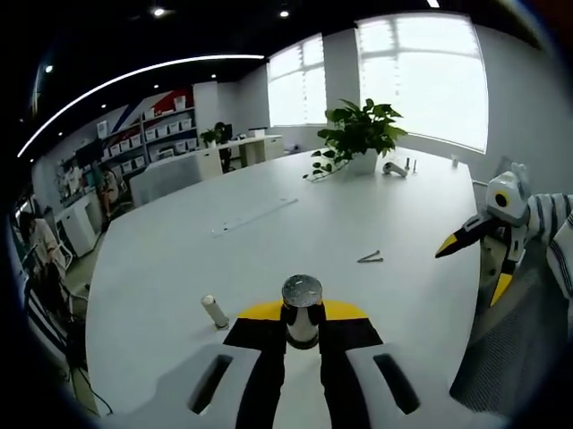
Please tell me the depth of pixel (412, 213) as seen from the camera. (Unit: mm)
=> 505 mm.
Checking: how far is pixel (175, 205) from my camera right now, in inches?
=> 26.8 in.
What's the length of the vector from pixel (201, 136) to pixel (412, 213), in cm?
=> 339.2 cm.
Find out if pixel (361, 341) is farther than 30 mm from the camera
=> Yes.
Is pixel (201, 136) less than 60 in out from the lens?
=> No.
